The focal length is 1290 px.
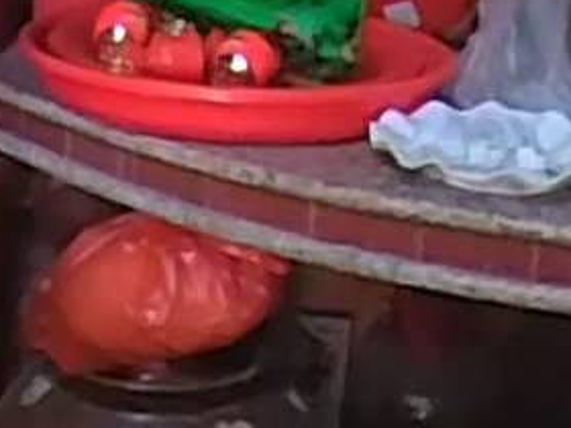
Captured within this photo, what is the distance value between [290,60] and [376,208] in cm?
23.8

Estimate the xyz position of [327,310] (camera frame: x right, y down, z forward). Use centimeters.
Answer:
(4.8, 11.0, 147.8)

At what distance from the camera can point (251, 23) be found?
108.1 cm

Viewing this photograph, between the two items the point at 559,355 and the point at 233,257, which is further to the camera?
the point at 559,355

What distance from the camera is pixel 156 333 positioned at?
1116mm

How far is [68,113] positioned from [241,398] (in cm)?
30.2

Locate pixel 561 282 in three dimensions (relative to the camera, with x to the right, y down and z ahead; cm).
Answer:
(18.1, 4.5, 84.6)

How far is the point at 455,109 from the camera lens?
99.9 centimetres

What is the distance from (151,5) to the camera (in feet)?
3.623

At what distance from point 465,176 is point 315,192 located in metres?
0.105

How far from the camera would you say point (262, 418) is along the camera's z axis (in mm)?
1181

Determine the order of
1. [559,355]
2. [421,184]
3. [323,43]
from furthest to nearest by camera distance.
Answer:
1. [559,355]
2. [323,43]
3. [421,184]

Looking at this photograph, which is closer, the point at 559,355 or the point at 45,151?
the point at 45,151

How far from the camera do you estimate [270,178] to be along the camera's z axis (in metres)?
0.915

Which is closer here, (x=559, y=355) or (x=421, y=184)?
(x=421, y=184)

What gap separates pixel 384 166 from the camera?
0.920 m

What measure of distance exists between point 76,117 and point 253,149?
7.27 inches

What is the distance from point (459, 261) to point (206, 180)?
0.211m

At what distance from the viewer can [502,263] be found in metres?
0.852

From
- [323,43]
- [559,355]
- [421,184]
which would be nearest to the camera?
[421,184]

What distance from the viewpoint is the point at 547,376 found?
1379 millimetres

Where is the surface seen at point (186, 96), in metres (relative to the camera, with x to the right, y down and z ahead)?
(-0.072, -0.086, 0.940)

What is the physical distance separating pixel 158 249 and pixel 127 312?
0.063 m
